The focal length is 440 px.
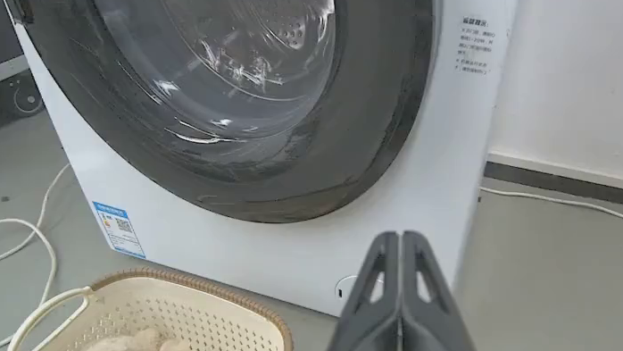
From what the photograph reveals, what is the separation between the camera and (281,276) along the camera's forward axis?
676 mm

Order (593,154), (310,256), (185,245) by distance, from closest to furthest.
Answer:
(310,256), (185,245), (593,154)

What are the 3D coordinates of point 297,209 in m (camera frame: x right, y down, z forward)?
(-0.015, 0.039, 0.513)

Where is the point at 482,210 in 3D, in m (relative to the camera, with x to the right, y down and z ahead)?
(0.376, 0.074, 0.922)

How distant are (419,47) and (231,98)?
29.1cm

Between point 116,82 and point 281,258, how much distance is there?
0.998 ft

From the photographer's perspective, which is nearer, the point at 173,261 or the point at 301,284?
the point at 301,284

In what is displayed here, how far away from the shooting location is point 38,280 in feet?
2.742

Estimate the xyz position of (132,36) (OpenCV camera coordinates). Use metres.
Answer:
(-0.210, -0.165, 0.582)

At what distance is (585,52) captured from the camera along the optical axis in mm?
787

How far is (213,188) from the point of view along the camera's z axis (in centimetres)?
56.7

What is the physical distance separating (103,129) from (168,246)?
231 millimetres

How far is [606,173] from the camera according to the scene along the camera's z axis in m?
0.876

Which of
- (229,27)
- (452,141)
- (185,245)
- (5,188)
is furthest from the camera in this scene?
(5,188)

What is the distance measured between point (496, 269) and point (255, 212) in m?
0.490

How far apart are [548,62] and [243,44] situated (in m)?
0.622

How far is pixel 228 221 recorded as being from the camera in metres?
0.657

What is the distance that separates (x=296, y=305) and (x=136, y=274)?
0.814 feet

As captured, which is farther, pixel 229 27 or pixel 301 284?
pixel 301 284

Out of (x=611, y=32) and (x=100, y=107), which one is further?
(x=611, y=32)

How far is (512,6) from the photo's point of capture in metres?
0.348

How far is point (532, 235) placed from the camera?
2.769 ft

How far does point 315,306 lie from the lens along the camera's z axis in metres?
0.684
